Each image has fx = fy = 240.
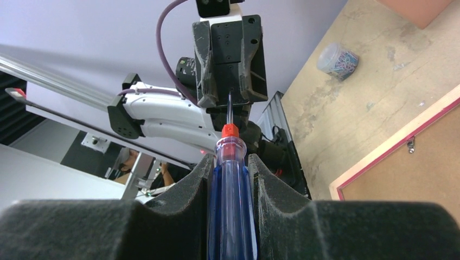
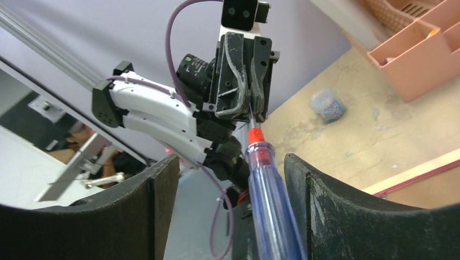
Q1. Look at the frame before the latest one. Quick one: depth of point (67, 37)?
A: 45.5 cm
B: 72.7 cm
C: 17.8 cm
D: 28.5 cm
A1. B: 72.7 cm

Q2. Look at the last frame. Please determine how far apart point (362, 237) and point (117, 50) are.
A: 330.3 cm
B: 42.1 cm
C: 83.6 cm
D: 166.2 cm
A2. C: 83.6 cm

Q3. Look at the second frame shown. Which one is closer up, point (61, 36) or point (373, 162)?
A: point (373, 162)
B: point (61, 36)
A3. A: point (373, 162)

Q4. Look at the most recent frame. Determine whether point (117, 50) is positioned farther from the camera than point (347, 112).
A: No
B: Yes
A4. B: Yes

